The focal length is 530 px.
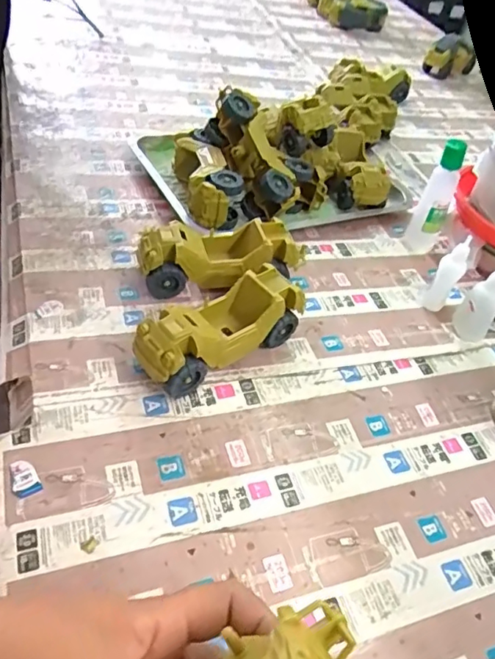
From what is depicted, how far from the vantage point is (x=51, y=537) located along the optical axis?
0.36m

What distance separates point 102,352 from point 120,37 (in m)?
0.85

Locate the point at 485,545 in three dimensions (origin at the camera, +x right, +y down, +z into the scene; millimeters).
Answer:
(189, 172, 419)

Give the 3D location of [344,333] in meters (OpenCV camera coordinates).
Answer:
(0.101, 0.004, 0.549)

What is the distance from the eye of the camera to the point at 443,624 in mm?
371

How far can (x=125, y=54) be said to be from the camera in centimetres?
100.2

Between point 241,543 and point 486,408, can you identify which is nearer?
point 241,543

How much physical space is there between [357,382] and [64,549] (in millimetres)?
291

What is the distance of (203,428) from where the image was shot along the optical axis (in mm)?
439

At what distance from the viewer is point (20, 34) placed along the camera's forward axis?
0.97 metres

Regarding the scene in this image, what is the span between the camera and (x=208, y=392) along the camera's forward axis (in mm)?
465

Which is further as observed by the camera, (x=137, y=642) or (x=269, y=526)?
(x=269, y=526)

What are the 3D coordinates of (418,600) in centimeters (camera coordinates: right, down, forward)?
(12.3, 19.6, 37.9)

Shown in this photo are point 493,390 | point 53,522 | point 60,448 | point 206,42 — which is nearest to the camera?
point 53,522

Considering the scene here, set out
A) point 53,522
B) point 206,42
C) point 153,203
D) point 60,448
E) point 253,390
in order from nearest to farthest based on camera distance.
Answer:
1. point 53,522
2. point 60,448
3. point 253,390
4. point 153,203
5. point 206,42

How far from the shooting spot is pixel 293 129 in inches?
26.73

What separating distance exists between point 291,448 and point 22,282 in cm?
31.2

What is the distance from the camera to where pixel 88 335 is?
0.49m

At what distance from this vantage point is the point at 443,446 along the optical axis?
1.561 ft

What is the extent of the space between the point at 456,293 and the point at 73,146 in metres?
0.55

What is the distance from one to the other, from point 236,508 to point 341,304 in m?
0.27

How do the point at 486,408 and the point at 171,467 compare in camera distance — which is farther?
the point at 486,408

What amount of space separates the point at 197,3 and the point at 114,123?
2.425ft
